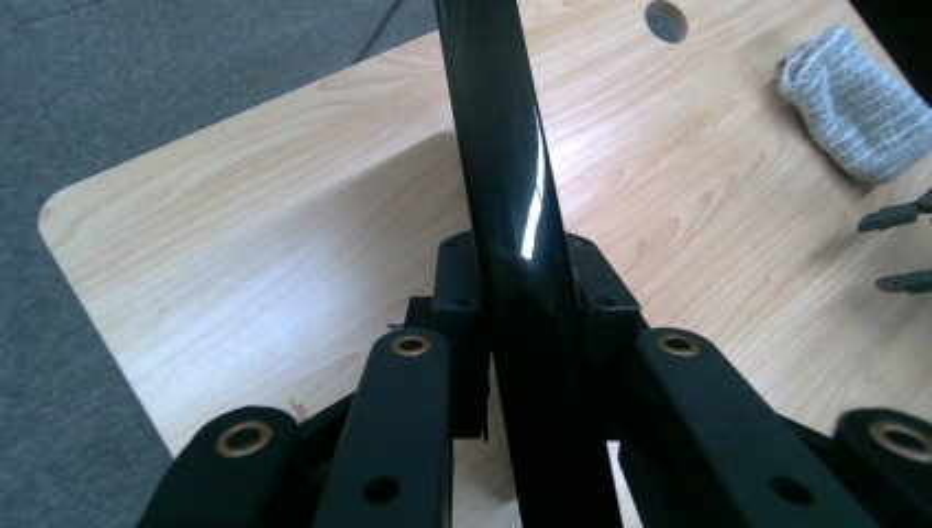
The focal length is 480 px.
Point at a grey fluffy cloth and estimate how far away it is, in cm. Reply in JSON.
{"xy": [864, 115], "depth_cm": 45.4}
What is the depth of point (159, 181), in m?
0.326
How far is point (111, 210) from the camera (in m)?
0.315
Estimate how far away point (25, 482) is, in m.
0.789
